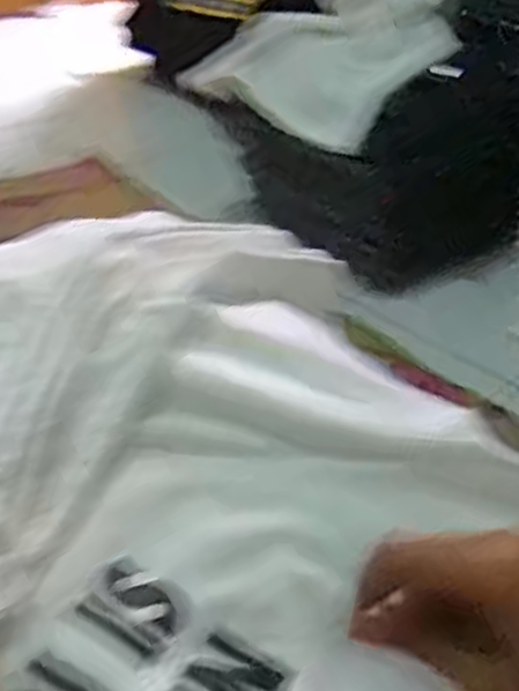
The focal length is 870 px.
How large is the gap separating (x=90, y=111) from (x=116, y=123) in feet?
0.199

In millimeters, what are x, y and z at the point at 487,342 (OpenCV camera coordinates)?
(323, -4, 1221)

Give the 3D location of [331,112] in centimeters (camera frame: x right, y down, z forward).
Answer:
(10.3, -33.3, 124.0)

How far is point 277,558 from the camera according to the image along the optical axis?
41.1 centimetres

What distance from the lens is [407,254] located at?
1235 millimetres

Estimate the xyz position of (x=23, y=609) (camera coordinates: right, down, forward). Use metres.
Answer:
(-0.097, 0.109, 0.368)

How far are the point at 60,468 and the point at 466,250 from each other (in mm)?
925

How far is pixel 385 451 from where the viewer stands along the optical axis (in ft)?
1.461

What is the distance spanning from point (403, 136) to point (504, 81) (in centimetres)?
15.7

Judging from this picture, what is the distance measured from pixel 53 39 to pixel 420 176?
125.7cm

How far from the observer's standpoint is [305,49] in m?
1.307

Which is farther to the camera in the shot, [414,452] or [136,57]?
[136,57]

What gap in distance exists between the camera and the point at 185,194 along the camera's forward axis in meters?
2.201

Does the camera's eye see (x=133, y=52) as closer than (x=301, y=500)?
No

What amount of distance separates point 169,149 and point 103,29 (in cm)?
32.4

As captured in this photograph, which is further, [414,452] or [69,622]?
[414,452]

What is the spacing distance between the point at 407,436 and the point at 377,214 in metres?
0.828

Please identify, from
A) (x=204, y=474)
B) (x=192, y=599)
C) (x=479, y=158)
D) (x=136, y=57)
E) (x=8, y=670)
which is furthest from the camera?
(x=136, y=57)

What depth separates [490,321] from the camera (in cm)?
121.9

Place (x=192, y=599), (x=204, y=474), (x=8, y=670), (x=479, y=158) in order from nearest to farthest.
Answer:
1. (x=8, y=670)
2. (x=192, y=599)
3. (x=204, y=474)
4. (x=479, y=158)

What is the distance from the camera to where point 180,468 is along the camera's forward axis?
433mm

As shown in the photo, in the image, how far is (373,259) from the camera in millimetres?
1263

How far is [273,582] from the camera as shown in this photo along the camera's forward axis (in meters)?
0.402
